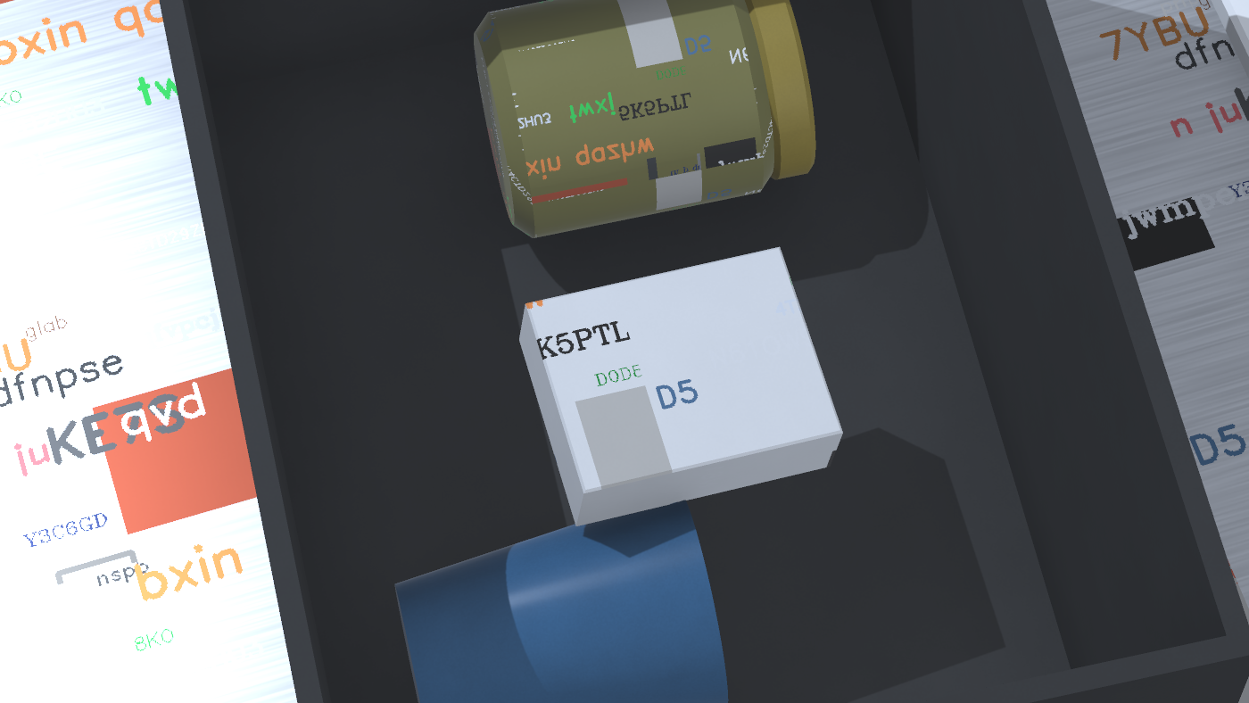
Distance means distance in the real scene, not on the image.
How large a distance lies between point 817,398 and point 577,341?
0.080 metres

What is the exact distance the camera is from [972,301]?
4.145 feet

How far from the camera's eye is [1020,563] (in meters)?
1.241

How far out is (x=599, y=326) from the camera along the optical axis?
1.173 metres

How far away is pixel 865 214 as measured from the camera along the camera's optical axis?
1.302 meters

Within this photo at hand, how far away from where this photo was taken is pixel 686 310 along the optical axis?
1.179 metres

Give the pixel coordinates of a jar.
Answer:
[641,106]

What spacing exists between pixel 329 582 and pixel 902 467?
202mm

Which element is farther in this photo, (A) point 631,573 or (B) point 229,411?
(B) point 229,411

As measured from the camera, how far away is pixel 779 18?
1.248 meters

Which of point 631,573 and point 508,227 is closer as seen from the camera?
point 631,573

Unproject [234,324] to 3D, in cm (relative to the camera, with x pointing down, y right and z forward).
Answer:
(-0.8, -11.2, 104.1)

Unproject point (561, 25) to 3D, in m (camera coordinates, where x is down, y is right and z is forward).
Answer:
(-0.112, -0.022, 1.246)

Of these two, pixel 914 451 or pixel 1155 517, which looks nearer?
pixel 1155 517

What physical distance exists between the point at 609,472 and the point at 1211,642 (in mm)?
232

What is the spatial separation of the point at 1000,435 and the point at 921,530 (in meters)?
0.046

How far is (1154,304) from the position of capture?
4.226 ft

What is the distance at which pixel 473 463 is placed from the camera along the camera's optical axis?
1260mm
